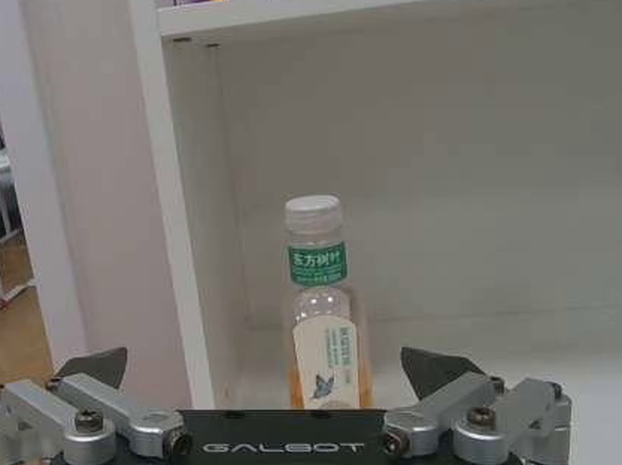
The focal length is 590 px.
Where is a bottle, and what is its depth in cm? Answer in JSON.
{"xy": [327, 342], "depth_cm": 40.6}
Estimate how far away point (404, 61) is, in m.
0.601
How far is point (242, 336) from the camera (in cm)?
63.0
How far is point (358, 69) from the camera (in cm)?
60.9
